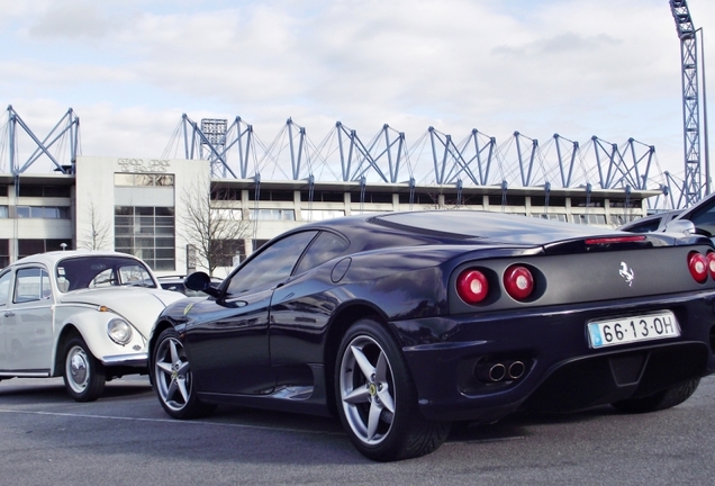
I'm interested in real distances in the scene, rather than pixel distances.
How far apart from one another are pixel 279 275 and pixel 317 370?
0.91 meters

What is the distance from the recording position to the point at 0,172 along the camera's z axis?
79562 millimetres

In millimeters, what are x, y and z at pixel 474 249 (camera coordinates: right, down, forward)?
(535, 28, 3990)

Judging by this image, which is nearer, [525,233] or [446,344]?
[446,344]

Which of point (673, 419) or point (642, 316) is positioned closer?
point (642, 316)

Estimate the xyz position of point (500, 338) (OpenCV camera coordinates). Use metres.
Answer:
(0.61, 0.41, 3.74)

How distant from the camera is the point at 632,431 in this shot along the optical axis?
4492 millimetres

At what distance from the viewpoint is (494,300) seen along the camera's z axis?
12.5 feet

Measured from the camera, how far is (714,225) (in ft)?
30.8

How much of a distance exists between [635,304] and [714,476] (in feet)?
2.84

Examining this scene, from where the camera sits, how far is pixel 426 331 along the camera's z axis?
3826 millimetres

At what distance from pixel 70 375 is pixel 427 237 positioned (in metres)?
5.09

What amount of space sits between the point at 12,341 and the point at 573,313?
22.7ft

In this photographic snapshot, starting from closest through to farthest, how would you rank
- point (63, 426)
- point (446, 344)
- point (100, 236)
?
point (446, 344) < point (63, 426) < point (100, 236)

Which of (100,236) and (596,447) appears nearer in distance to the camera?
(596,447)

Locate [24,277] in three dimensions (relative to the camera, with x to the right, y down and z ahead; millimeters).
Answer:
(-3523, 362, 9258)

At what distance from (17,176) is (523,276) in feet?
269

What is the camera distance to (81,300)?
845cm

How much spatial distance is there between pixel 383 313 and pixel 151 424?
2.61m

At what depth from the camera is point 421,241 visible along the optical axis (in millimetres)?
4477

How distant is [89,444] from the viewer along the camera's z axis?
5.19 metres

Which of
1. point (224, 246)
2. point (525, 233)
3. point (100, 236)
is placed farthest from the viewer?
point (100, 236)

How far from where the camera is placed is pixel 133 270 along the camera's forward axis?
9.52m
